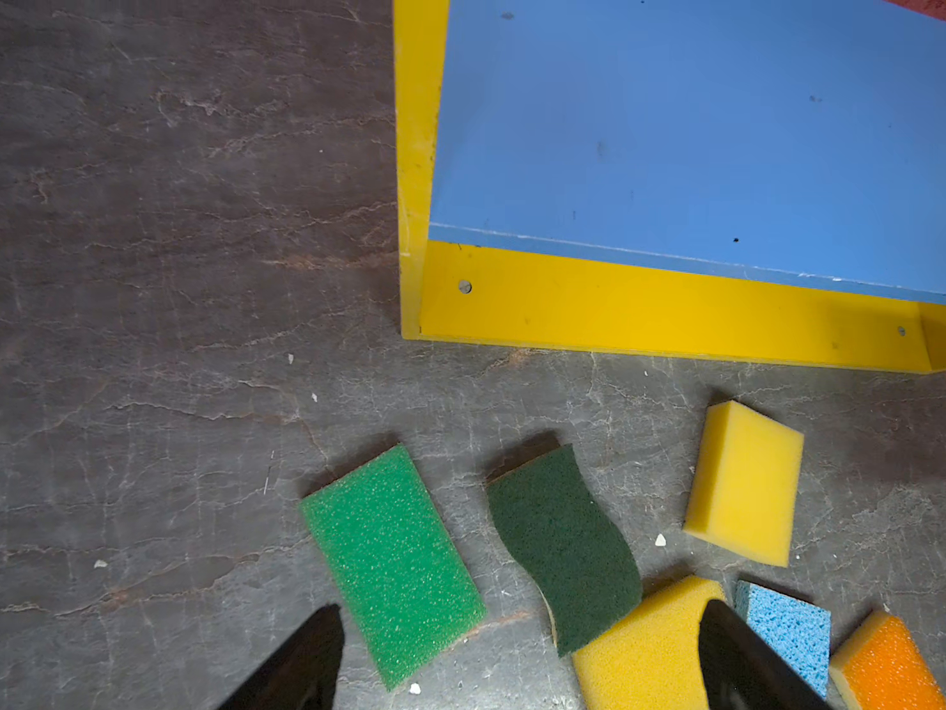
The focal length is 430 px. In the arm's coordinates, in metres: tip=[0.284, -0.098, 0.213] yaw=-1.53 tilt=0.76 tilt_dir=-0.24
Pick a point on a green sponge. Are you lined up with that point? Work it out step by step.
Green sponge: pixel (374, 520)
Going straight down, the gripper lands at: (445, 545)
Error right in the image ≈ -0.042 m
Error up in the image ≈ 0.015 m
Image right, in the arm's axes = (cos(yaw), sin(yaw)) = (cos(-1.53), sin(-1.53)) = (0.041, -0.999)
Image up, in the arm's axes = (-sin(yaw), cos(yaw)) = (0.999, 0.041)
Move = error right · image right + error up · image up = -0.042 · (0.041, -0.999) + 0.015 · (0.999, 0.041) = (0.013, 0.043) m
Target = tip + move = (0.284, -0.098) + (0.013, 0.043) = (0.297, -0.055) m
Distance to move = √(0.013² + 0.043²) = 0.045 m
Lined up (within 0.02 m)? 0.045 ≥ 0.02, so no
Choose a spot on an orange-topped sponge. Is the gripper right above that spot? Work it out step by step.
Orange-topped sponge: pixel (881, 673)
Going straight down, the gripper lands at: (445, 545)
Error right in the image ≈ 0.331 m
Error up in the image ≈ -0.096 m
Image right, in the arm's axes = (cos(yaw), sin(yaw)) = (cos(-1.53), sin(-1.53)) = (0.041, -0.999)
Image up, in the arm's axes = (-sin(yaw), cos(yaw)) = (0.999, 0.041)
Move = error right · image right + error up · image up = 0.331 · (0.041, -0.999) + (-0.096) · (0.999, 0.041) = (-0.082, -0.335) m
Target = tip + move = (0.284, -0.098) + (-0.082, -0.335) = (0.202, -0.433) m
Distance to move = √((-0.082)² + (-0.335)²) = 0.345 m
Lined up (within 0.02 m)? 0.345 ≥ 0.02, so no
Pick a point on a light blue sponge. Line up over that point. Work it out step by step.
Light blue sponge: pixel (791, 625)
Going straight down, the gripper lands at: (445, 545)
Error right in the image ≈ 0.261 m
Error up in the image ≈ -0.061 m
Image right, in the arm's axes = (cos(yaw), sin(yaw)) = (cos(-1.53), sin(-1.53)) = (0.041, -0.999)
Image up, in the arm's axes = (-sin(yaw), cos(yaw)) = (0.999, 0.041)
Move = error right · image right + error up · image up = 0.261 · (0.041, -0.999) + (-0.061) · (0.999, 0.041) = (-0.050, -0.263) m
Target = tip + move = (0.284, -0.098) + (-0.050, -0.263) = (0.234, -0.361) m
Distance to move = √((-0.050)² + (-0.263)²) = 0.268 m
Lined up already (within 0.02 m)? 0.268 ≥ 0.02, so no
